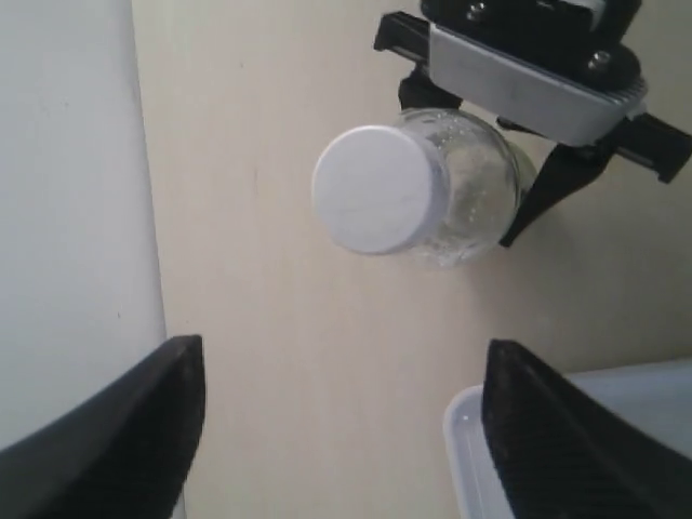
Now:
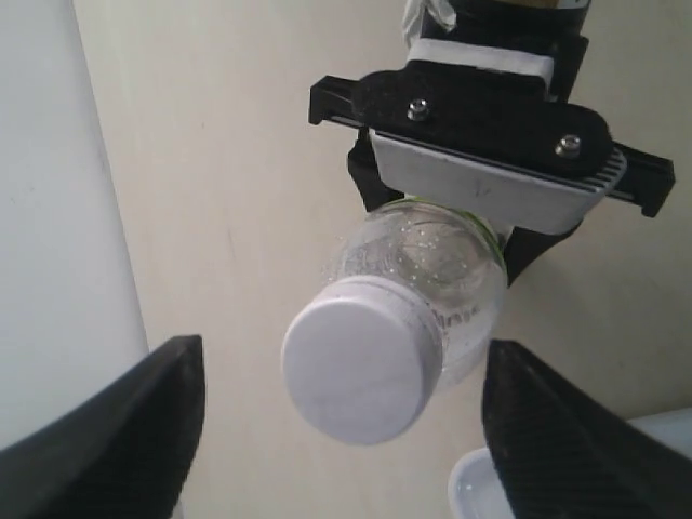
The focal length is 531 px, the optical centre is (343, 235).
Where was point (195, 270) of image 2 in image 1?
[217, 202]
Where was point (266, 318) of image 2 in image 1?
[283, 252]
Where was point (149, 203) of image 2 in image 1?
[178, 133]
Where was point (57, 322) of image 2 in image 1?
[78, 233]
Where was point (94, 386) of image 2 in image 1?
[106, 299]
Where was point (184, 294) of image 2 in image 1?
[203, 224]
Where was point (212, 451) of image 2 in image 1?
[213, 374]
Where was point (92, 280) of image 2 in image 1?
[114, 200]
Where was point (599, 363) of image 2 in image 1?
[604, 316]
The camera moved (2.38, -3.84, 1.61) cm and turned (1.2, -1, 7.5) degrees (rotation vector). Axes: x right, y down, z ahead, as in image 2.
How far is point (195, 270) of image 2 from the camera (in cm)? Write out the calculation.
Match in image 1: (217, 202)
Lens distortion: small
Corrected for the turn = (217, 202) rotated by (-1.2, 1, -7.5) degrees = (224, 229)
Parallax in y = 229 - 270 = -41 px
Pixels from centre = 229 - 235 = -6 px
Depth = (focal length * move down - pixels from centre * move ahead) / parallax = (531 * (-3.84) - (-6) * 1.61) / (-41) = (-2039.04 - (-9.66)) / (-41) = -2029.38 / (-41) = 49.5 cm
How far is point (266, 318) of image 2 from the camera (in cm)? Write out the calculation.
Match in image 1: (283, 252)
Lens distortion: small
Corrected for the turn = (283, 252) rotated by (-1.2, 1, -7.5) degrees = (296, 270)
Parallax in y = 270 - 318 = -48 px
Pixels from centre = 270 - 235 = 35 px
Depth = (focal length * move down - pixels from centre * move ahead) / parallax = (531 * (-3.84) - 35 * 1.61) / (-48) = (-2039.04 - 56.35) / (-48) = -2095.39 / (-48) = 43.7 cm
